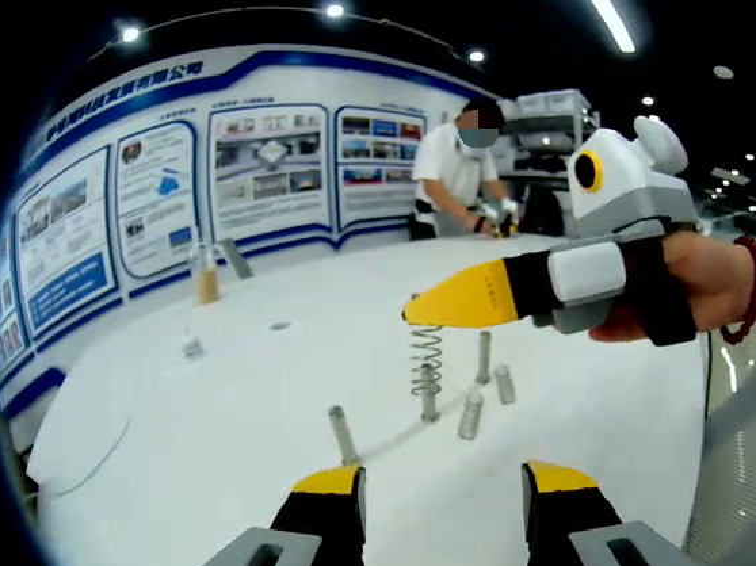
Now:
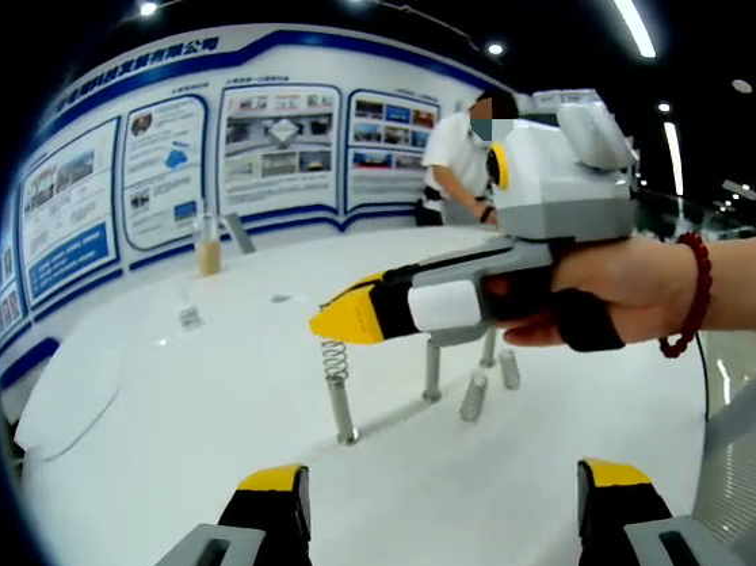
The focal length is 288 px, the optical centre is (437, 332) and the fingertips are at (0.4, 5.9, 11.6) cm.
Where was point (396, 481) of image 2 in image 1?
[399, 501]
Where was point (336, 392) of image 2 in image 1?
[338, 421]
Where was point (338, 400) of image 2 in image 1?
[340, 428]
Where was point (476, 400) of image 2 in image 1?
[473, 418]
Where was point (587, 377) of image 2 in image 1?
[582, 385]
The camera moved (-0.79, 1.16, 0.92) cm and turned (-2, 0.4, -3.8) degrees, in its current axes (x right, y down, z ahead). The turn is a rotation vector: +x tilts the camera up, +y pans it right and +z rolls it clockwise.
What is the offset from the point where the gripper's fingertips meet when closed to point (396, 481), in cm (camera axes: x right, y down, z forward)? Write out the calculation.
Same point in image 1: (399, 501)
Lens distortion: too large to triangulate
Depth: about 17.4 cm
Right of the camera: about -2.8 cm
Down from the camera: about 10.1 cm
From the fingertips = (right, down, depth) - fingertips = (-2.8, 10.1, 17.4) - (0.4, 5.9, 11.6) = (-3.2, 4.2, 5.8) cm
Between the fingers? no
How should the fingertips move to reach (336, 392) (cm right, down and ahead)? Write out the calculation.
Same point in image 1: (338, 421)
Lens distortion: too large to triangulate
Depth: about 17.5 cm
Right of the camera: about -6.5 cm
Down from the camera: about 3.9 cm
From the fingertips = (right, down, depth) - fingertips = (-6.5, 3.9, 17.5) - (0.4, 5.9, 11.6) = (-6.9, -2.0, 5.9) cm
Between the fingers? no
